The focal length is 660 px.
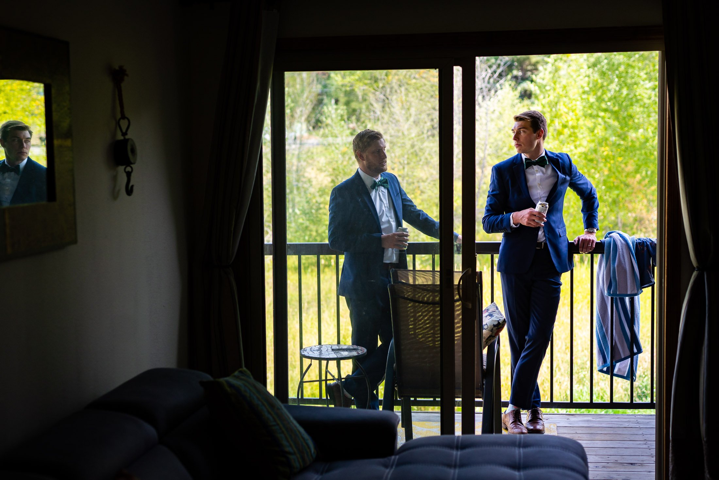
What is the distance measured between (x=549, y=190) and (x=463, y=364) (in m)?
1.26

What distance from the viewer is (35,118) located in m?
1.96

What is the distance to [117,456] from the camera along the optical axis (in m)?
1.75

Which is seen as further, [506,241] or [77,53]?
[506,241]

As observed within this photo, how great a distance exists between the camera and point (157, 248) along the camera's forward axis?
2.90 metres

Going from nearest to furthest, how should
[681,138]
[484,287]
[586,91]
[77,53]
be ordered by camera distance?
[77,53] < [681,138] < [484,287] < [586,91]

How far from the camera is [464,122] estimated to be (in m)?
3.08

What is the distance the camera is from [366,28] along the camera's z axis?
3.07 m

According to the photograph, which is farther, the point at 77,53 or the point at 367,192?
the point at 367,192

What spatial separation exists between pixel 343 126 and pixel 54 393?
5.63 ft

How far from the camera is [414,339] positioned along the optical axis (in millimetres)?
3215

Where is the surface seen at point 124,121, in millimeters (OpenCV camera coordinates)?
(-936, -469, 2607)

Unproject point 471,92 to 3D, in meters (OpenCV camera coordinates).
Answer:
(0.52, -0.69, 3.07)

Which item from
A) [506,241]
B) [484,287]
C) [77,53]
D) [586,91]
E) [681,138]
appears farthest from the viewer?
[586,91]

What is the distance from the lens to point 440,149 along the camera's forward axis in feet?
10.1

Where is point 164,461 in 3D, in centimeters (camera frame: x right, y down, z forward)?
(-57, 64, 190)

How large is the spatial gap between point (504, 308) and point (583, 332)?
3278mm

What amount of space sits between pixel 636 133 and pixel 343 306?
634 cm

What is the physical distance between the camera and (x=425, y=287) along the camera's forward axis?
10.4 ft

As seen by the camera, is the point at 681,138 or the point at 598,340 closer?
the point at 681,138

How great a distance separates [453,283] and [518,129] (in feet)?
4.02

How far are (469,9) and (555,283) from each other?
1.66 meters

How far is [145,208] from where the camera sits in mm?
2797
